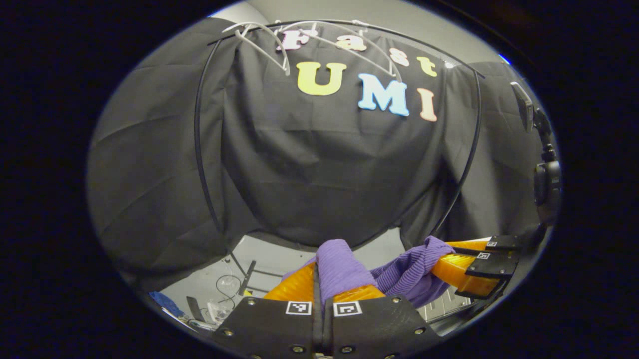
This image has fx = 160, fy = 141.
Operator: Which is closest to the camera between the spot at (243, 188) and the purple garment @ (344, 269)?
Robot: The purple garment @ (344, 269), I think.
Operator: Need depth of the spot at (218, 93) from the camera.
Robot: The depth is 0.719 metres.
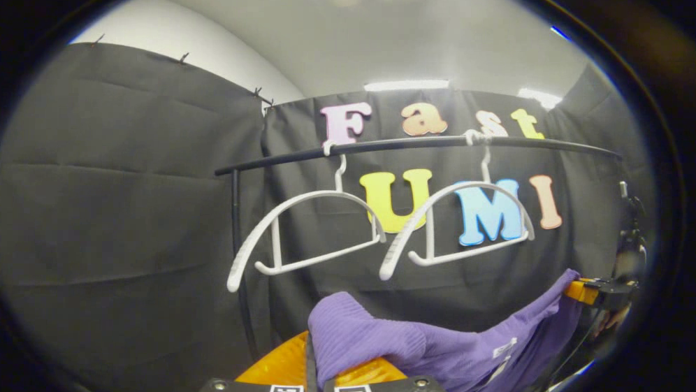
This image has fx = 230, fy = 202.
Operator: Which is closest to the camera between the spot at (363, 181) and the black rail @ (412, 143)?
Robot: The black rail @ (412, 143), I think.
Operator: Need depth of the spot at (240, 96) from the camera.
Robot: The depth is 1.055 metres.
